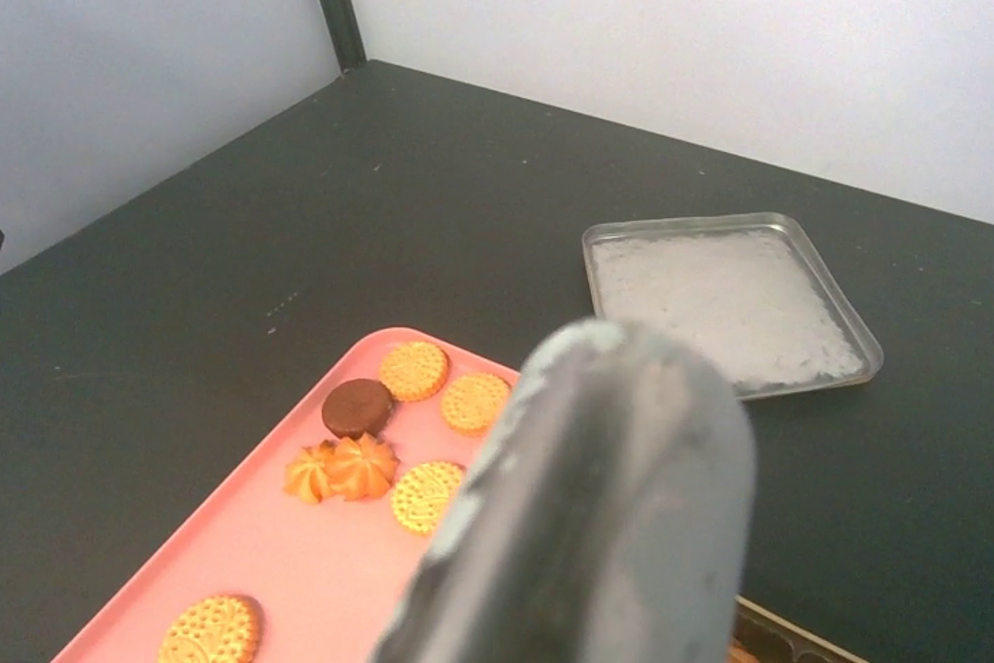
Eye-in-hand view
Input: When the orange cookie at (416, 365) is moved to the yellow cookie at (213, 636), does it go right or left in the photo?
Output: left
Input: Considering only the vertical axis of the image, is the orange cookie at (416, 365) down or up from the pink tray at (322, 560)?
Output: up
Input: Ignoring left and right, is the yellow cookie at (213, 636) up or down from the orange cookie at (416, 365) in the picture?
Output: down
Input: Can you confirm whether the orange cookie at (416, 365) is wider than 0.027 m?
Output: yep
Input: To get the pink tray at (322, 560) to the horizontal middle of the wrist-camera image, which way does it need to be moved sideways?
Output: right
